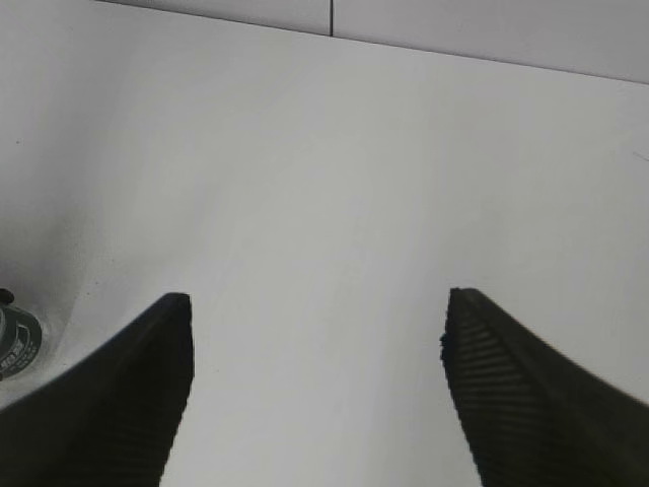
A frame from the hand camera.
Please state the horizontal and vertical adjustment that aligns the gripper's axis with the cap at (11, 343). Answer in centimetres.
left: 22.8 / down: 16.2
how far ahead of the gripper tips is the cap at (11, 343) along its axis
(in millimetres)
210
